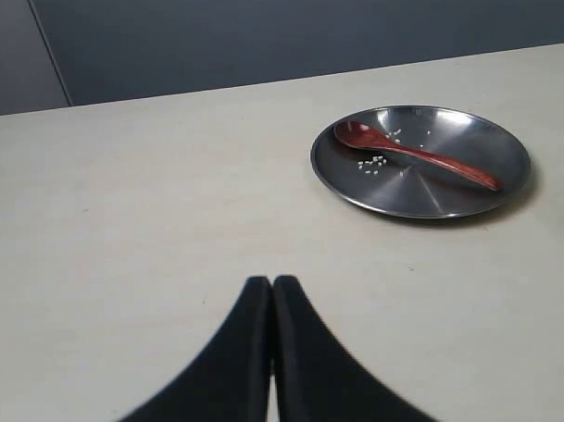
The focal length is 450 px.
what sideways move puts the gripper in line with the spoon located at (353,133)? (in inches)
About 3.7 inches to the right.
How far does the TCP still need to travel forward to reach the level of the spoon located at (353,133)? (in inches)
15.3 inches.
